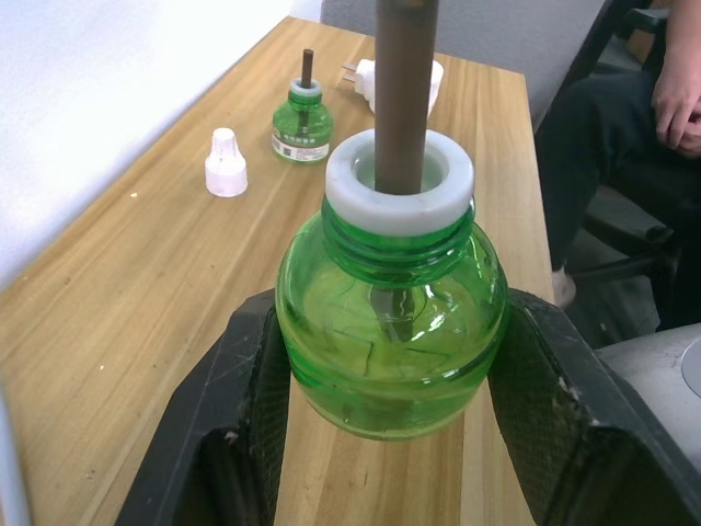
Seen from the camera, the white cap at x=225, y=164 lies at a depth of 10in.
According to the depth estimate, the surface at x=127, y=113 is 10in from the camera.
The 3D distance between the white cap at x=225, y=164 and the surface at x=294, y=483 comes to 7in.
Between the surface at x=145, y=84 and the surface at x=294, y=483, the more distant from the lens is the surface at x=145, y=84.
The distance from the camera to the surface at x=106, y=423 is 6in.
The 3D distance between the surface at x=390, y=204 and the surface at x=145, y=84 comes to 11in.
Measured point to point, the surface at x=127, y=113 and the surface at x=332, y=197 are 10in apart.
